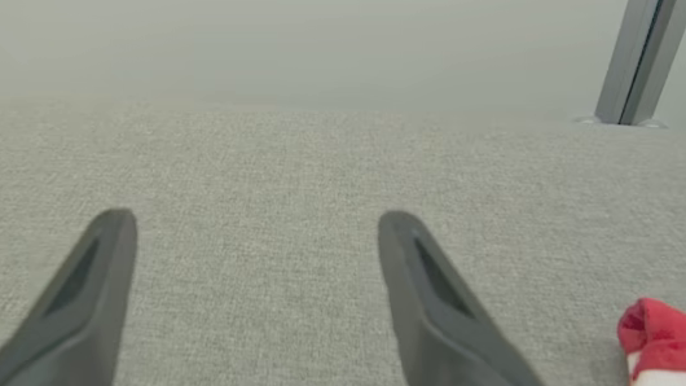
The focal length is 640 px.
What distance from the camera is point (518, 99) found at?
759 millimetres

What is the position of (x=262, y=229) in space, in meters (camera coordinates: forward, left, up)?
(0.302, 0.039, -0.017)

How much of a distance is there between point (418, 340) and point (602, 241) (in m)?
0.251

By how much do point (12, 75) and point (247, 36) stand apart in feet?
1.080

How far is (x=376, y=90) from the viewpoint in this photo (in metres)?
0.761

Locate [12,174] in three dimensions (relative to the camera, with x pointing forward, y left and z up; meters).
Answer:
(0.342, 0.186, 0.011)

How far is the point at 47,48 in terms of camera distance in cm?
77.1

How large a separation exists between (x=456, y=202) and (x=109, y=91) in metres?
0.597

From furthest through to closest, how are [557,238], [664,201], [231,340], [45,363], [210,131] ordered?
[210,131], [664,201], [557,238], [231,340], [45,363]

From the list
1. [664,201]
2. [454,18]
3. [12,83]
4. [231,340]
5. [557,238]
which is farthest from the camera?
[12,83]

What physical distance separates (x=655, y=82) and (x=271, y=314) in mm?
644

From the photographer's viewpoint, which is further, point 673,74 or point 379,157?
point 673,74

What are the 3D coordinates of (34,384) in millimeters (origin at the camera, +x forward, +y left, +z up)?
(67, 34, -21)

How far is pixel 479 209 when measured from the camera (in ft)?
1.079

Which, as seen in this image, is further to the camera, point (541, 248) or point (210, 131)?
point (210, 131)

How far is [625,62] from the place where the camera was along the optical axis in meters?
0.736

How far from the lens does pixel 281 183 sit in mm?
343

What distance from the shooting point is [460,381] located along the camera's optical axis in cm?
7.6

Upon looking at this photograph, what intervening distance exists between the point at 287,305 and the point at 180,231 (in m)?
0.072

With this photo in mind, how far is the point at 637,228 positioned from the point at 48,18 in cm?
70.0

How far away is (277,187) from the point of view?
0.338 meters

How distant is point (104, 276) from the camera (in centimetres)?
8.2

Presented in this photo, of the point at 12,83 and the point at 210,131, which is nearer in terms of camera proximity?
the point at 210,131
